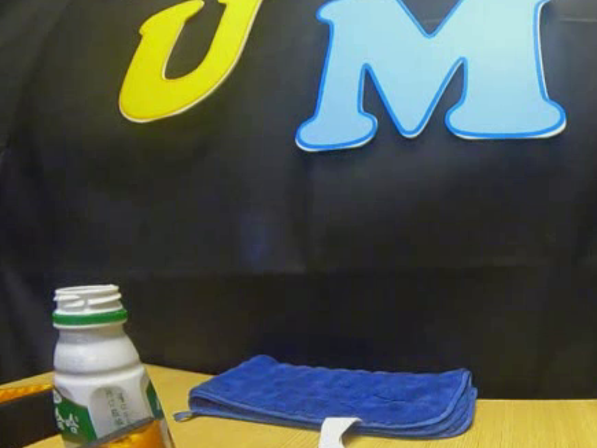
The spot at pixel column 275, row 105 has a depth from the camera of 62.2cm.
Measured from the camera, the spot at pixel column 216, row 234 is 65.1cm away.
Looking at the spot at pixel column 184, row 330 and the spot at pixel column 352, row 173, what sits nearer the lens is the spot at pixel column 352, row 173.
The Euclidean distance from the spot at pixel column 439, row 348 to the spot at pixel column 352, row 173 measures 28.3cm.
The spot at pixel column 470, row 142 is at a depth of 50.6cm.
